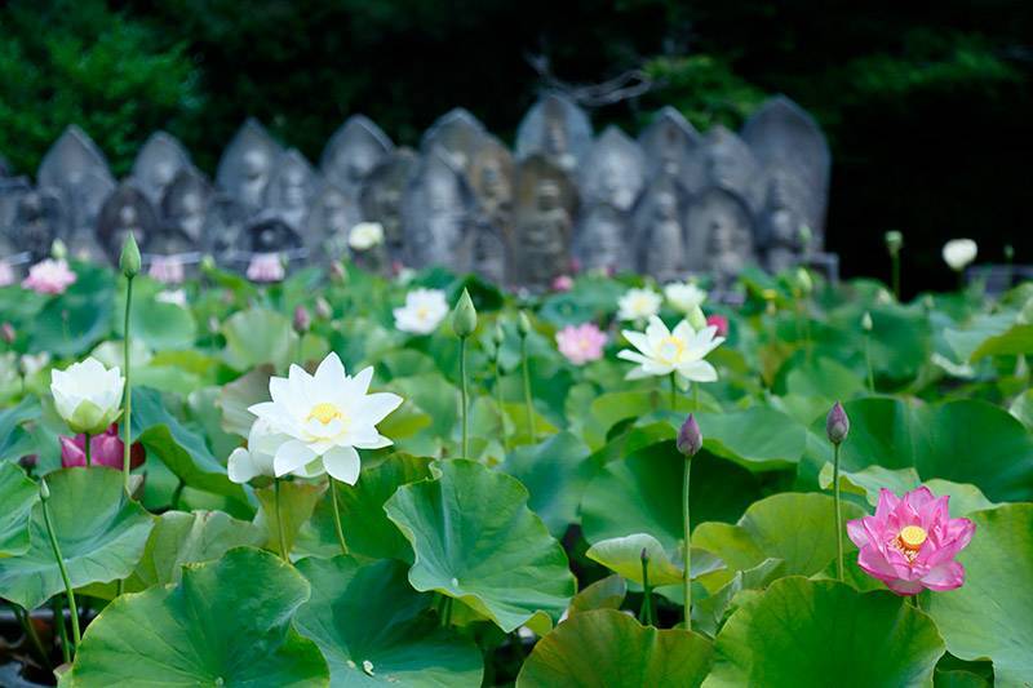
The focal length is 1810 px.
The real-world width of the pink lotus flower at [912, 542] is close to 0.15 m.
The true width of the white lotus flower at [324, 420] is 0.21 m.
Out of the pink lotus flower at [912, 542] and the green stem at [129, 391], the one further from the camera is the green stem.
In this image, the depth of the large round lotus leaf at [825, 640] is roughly 2.36 m.
